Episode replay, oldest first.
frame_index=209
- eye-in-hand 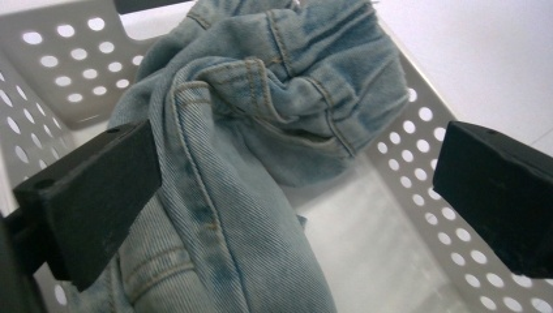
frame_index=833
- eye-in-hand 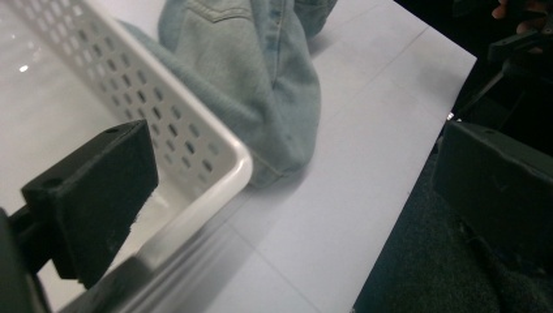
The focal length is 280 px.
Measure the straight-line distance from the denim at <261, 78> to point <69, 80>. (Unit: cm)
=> 15 cm
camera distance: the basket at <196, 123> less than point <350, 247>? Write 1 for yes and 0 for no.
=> 1
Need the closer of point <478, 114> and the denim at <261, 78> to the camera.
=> the denim at <261, 78>
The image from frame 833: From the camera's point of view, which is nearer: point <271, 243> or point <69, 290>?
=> point <69, 290>
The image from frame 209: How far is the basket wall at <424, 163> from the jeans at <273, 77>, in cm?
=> 12 cm
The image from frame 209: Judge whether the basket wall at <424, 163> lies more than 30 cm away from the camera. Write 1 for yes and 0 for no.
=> 0
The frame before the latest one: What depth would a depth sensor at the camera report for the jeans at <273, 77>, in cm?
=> 13 cm
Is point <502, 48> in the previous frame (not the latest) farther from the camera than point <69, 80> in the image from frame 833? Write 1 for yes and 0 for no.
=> 1
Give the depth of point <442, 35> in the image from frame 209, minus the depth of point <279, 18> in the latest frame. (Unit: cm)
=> 9 cm
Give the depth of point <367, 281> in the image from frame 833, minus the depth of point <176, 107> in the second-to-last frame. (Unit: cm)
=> 10 cm
